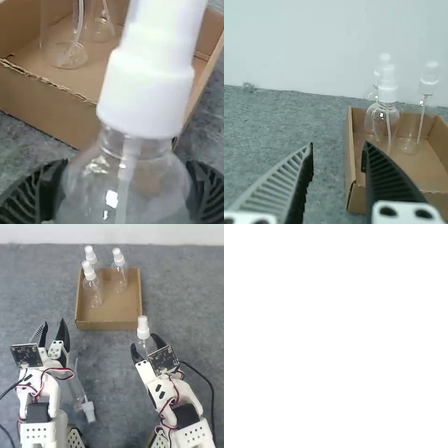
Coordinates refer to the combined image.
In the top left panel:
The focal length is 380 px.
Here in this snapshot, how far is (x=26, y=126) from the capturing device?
28.6cm

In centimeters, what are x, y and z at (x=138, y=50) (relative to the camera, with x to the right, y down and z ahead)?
(0.6, -1.5, 9.3)

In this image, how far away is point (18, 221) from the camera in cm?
9.8

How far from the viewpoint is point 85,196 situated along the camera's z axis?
4.26 inches

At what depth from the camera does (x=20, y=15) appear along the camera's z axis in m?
0.341

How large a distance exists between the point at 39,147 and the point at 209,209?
0.620 feet

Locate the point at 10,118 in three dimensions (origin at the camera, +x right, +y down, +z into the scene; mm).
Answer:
(-76, 5, 289)

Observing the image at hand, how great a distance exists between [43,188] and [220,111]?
0.247 metres

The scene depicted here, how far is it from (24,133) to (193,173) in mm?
185

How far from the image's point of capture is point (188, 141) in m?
0.302

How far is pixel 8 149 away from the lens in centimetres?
27.0

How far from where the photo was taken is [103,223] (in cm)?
10.6

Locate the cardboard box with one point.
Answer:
[12, 86]

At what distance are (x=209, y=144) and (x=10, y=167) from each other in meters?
0.151

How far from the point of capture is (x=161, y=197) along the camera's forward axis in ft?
0.349
